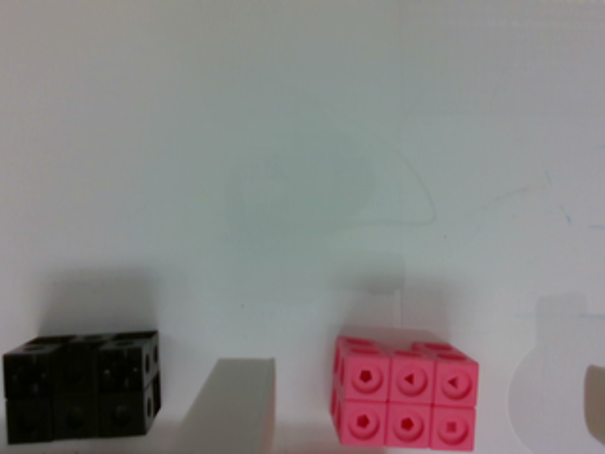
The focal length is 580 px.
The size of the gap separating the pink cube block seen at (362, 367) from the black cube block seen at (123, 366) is 0.08 metres.
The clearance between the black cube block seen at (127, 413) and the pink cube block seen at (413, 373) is 0.10 metres.
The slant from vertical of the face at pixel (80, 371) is 82°.
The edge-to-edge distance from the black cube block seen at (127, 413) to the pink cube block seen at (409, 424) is 0.10 metres.
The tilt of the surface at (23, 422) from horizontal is 6°.
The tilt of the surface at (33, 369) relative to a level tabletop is 3°.
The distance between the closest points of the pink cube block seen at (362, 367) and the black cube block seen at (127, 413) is 0.08 metres.
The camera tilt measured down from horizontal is 86°.
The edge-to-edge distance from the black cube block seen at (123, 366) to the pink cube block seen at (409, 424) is 0.10 metres.
